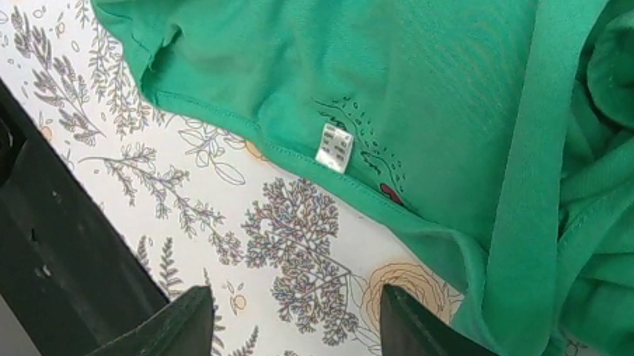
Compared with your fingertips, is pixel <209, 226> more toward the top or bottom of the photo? top
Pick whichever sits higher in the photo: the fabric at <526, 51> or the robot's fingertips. the fabric at <526, 51>
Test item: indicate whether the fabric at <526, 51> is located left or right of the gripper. right
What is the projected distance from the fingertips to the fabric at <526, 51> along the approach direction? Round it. 2in
